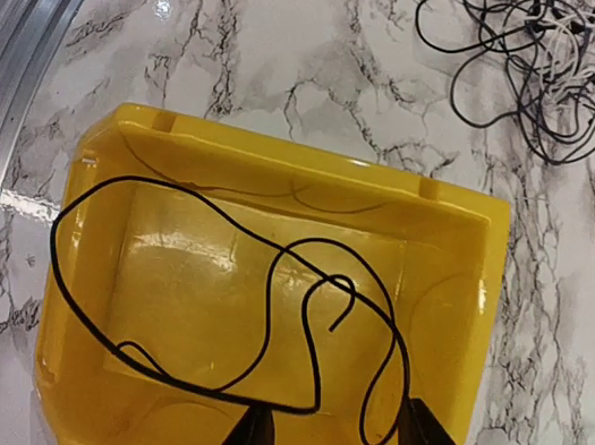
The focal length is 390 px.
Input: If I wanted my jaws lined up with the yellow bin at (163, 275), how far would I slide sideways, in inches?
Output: Left by 3.3 inches
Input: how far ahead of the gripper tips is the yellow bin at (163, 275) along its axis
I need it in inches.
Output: 3.4 inches
